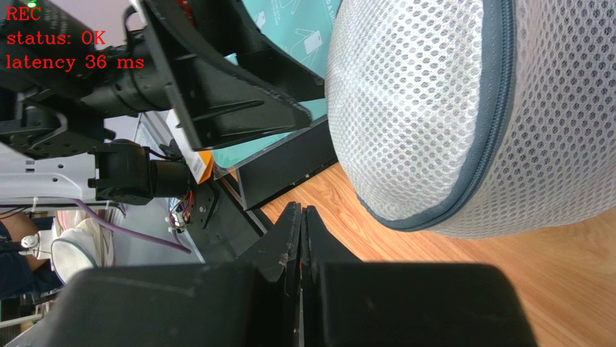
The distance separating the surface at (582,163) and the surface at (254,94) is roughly 6.7 inches.
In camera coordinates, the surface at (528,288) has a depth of 8.1 inches.
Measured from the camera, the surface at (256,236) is 16.1 inches away.
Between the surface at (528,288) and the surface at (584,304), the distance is 1.1 inches.
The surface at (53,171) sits 15.1 inches from the camera.
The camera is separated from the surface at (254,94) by 8.0 inches.
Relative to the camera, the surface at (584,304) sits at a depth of 7.3 inches.
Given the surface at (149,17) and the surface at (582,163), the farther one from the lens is the surface at (149,17).
